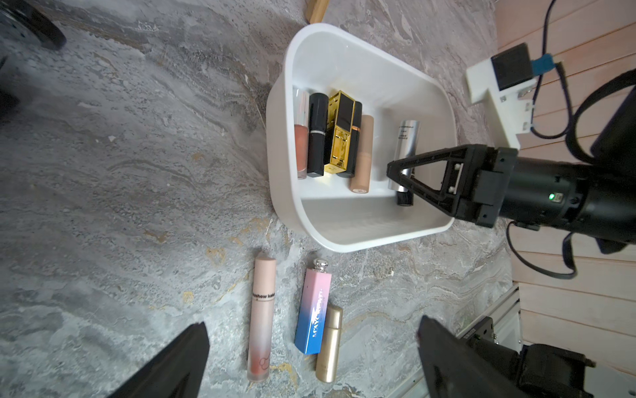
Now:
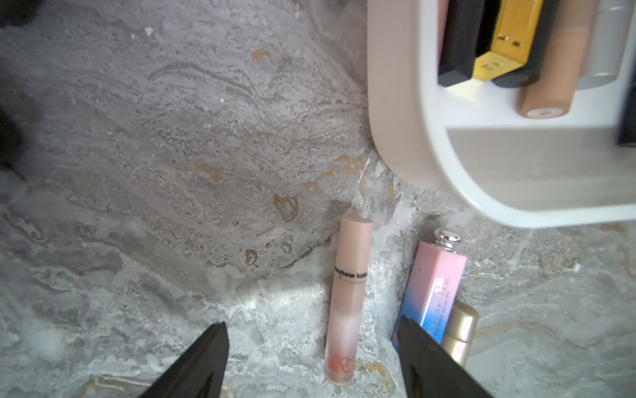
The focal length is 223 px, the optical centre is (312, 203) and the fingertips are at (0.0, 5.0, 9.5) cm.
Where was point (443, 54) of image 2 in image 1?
[308, 164]
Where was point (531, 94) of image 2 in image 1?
[353, 181]
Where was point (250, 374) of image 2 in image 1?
out of view
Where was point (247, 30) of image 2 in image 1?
[189, 141]
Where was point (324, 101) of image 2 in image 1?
[241, 185]
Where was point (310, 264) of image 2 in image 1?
[234, 295]
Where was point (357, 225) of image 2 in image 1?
[266, 262]
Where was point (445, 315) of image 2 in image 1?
[323, 313]
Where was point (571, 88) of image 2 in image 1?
[367, 180]
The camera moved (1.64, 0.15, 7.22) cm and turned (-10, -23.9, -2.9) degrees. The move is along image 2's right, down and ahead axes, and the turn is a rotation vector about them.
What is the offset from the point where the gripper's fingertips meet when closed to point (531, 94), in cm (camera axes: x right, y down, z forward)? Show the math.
Same point in image 1: (353, 181)
Lens distortion: small
With the camera's turn undone = (353, 181) rotated by (10, 23.9, 2.9) degrees = (471, 137)
Shift in x = 471 - 531 = -60 px
Pixels from centre = 471 - 312 = 159 px
Depth = (focal length * move right - pixels from centre * move ahead) / shift = (223 * 1.64 - 159 * 7.22) / (-60) = (365.72 - 1147.98) / (-60) = -782.26 / (-60) = 13.0 cm
Right of the camera ~ 12.8 cm
Down from the camera ~ -6.0 cm
Offset = (right, down, depth) - fingertips = (12.8, -6.0, 13.0) - (0.0, 5.0, 9.5) = (12.8, -11.0, 3.5) cm
Is that point where the fingertips would close? no
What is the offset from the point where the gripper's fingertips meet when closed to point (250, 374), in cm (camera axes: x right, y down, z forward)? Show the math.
Same point in image 1: out of view, so can't triangulate
Estimated depth ~ 13.5 cm
Right of the camera ~ -3.7 cm
Down from the camera ~ 9.7 cm
Offset = (right, down, depth) - fingertips = (-3.7, 9.7, 13.5) - (0.0, 5.0, 9.5) = (-3.7, 4.7, 4.0) cm
Is that point where the fingertips would close? no
